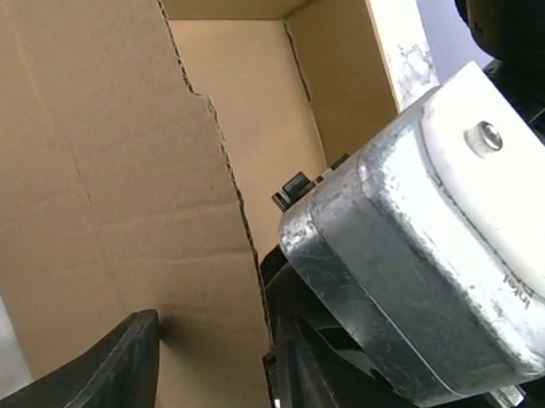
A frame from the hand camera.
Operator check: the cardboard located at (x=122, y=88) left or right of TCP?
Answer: left
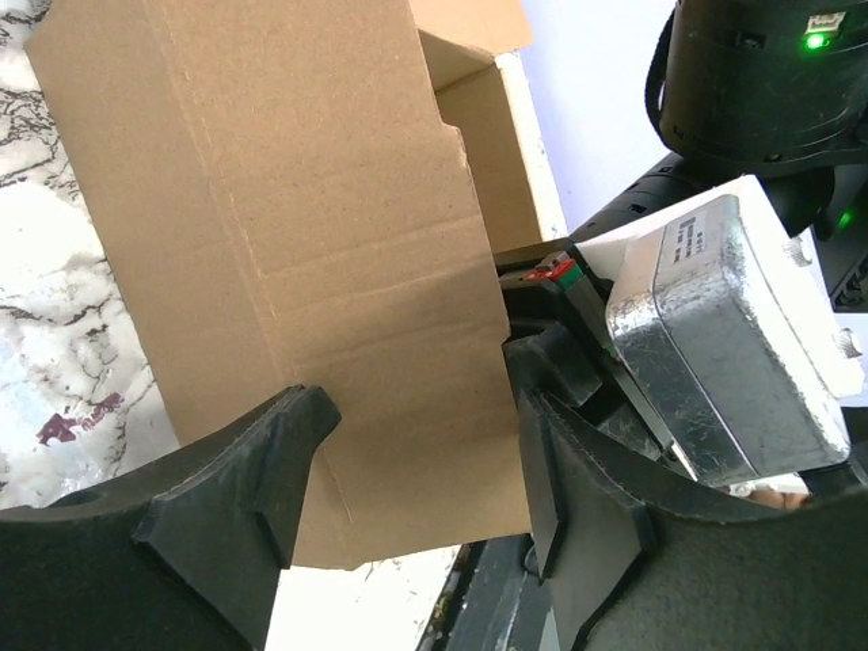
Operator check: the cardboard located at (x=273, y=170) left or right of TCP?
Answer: left
